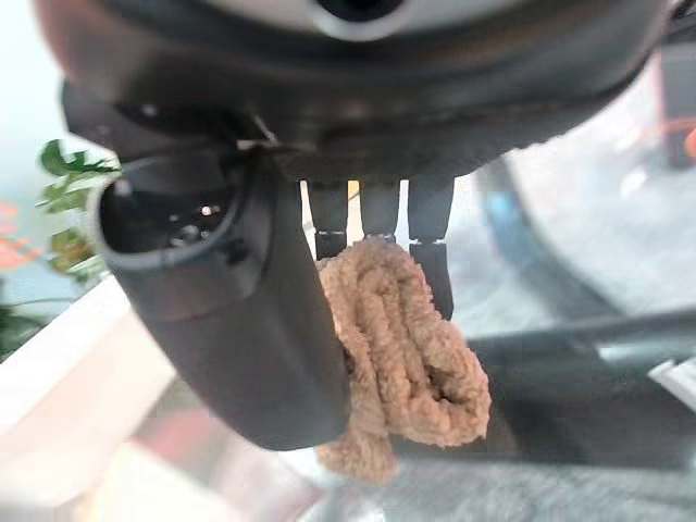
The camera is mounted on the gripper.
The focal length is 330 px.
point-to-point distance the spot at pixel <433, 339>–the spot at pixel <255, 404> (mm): 52
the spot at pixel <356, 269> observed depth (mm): 102
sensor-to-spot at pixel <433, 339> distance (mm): 94
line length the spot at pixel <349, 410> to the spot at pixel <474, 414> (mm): 36
